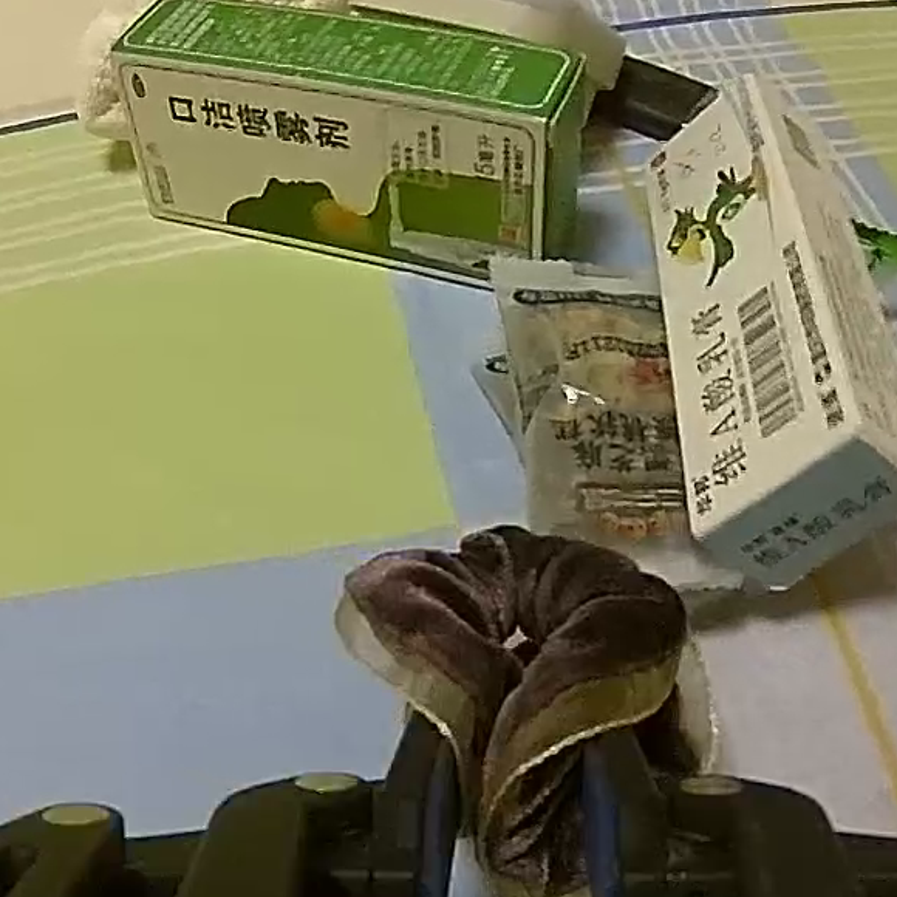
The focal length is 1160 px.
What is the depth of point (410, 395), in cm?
26.6
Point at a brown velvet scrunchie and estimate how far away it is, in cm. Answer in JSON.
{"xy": [525, 641], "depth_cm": 15.4}
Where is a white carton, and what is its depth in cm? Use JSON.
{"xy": [783, 354], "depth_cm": 21.0}
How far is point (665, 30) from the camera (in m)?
0.36
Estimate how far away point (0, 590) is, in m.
0.23
